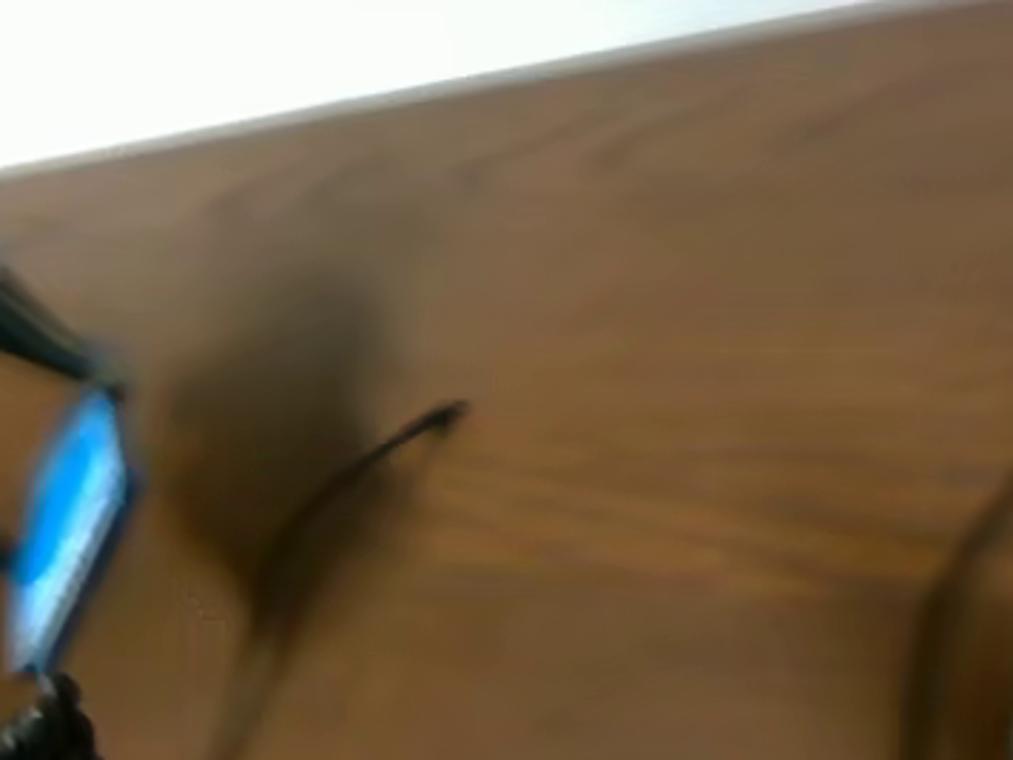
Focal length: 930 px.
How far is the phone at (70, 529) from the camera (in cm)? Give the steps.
Physical size ~ 8.7 cm
Endpoints: (29, 670), (110, 394)
Size in the image = sqrt((110 - 29)**2 + (670 - 394)**2) = 288 px
Depth = focal length * physical size / size in the image = 930 * 8.7 / 288 = 28.1 cm
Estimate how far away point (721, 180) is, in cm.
44.6
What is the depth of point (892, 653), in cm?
27.6
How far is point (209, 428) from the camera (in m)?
0.478
